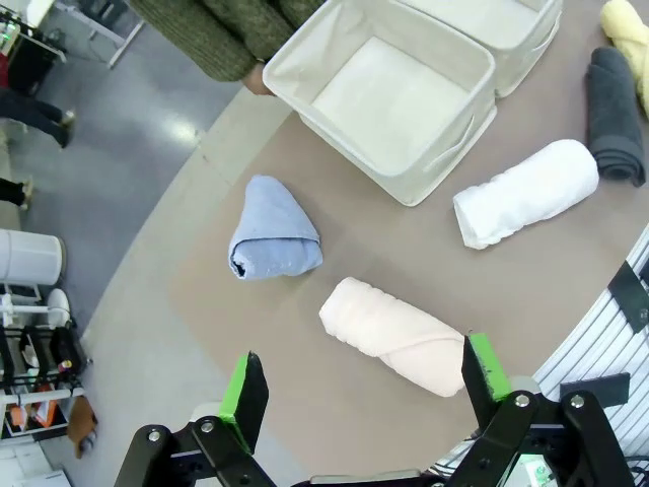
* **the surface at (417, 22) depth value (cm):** 44.6
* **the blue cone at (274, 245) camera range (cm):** 49.2
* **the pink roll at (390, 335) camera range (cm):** 46.4
